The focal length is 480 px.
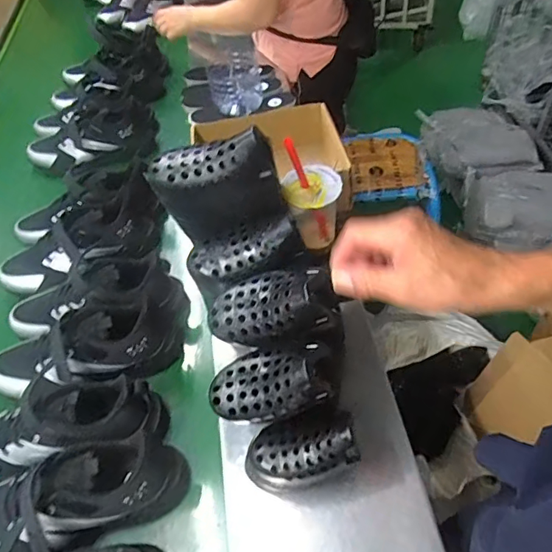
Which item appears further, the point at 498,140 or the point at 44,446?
the point at 498,140

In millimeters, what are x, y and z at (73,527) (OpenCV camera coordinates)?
(-227, 283, 585)

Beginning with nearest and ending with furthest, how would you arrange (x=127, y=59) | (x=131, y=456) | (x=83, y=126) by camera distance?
(x=131, y=456)
(x=83, y=126)
(x=127, y=59)

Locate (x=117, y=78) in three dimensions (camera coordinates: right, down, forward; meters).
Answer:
(-0.372, -0.469, 1.136)

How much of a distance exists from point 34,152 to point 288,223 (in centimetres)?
72.5

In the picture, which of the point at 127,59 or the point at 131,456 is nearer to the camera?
the point at 131,456

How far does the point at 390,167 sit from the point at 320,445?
2.541 feet

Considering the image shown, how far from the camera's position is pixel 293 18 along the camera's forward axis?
1069mm

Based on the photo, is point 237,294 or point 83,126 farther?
point 83,126

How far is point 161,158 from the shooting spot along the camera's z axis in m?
0.603

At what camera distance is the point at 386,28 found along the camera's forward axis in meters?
2.327

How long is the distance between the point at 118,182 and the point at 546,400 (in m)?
0.969

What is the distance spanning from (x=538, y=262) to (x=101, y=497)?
51.8 cm

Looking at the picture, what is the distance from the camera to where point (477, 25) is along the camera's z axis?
5.921 ft

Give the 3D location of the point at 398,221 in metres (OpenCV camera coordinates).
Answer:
(0.098, -0.043, 0.374)

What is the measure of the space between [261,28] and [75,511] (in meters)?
1.019

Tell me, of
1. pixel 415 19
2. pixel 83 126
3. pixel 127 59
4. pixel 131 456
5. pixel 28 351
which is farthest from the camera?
pixel 415 19

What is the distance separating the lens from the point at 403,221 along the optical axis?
0.373m

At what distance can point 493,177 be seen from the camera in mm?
1518

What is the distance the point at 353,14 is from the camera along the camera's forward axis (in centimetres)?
121.4

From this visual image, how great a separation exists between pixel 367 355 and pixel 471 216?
94.5 cm

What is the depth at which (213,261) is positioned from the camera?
0.606m

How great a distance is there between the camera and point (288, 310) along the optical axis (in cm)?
51.2
